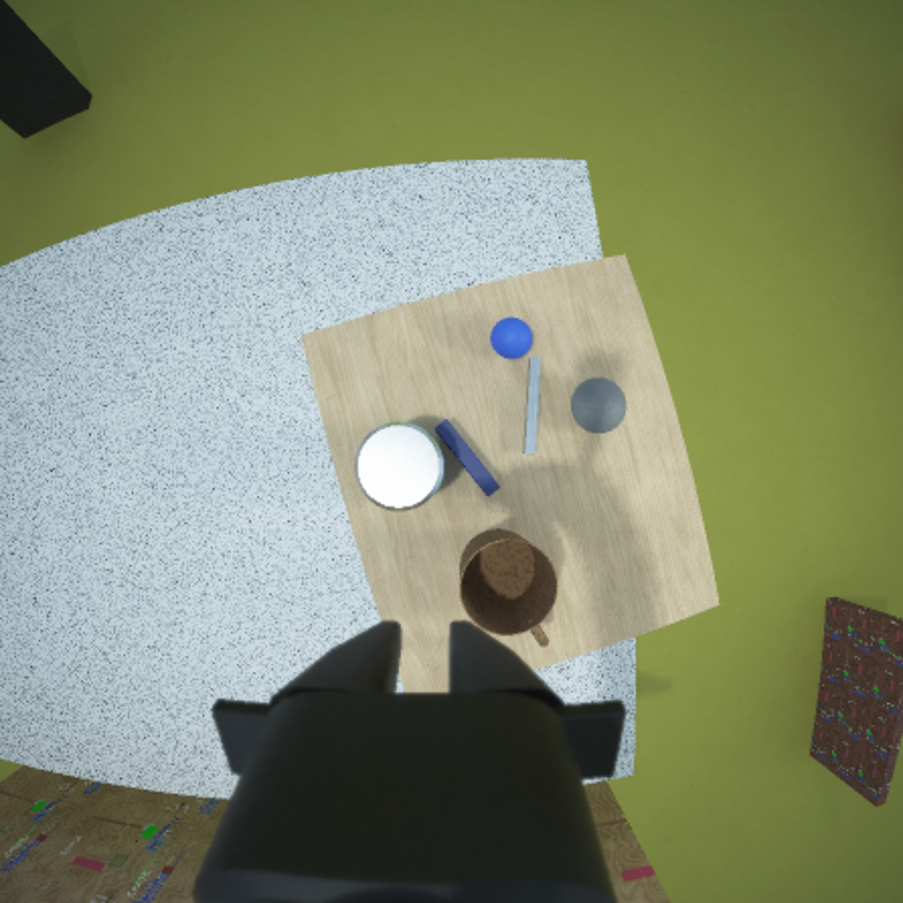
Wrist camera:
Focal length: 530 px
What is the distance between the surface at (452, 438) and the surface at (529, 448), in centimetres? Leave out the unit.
8.1

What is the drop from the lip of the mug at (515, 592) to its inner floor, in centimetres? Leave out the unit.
10.1

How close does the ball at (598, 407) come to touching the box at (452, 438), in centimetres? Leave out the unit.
10.1

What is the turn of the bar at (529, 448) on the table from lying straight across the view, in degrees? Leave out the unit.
86

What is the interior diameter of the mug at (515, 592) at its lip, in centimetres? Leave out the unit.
8.2

